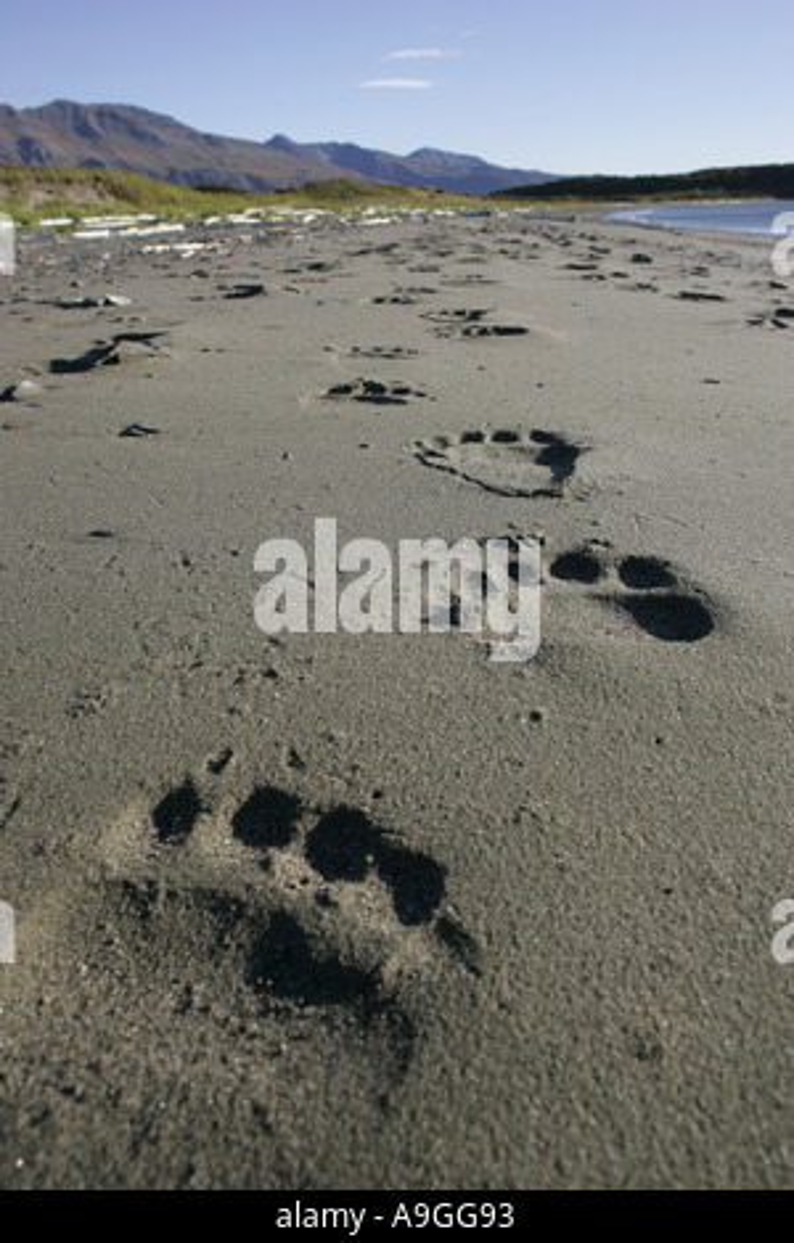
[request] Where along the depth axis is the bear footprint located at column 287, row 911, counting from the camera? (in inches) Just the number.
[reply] 17.9
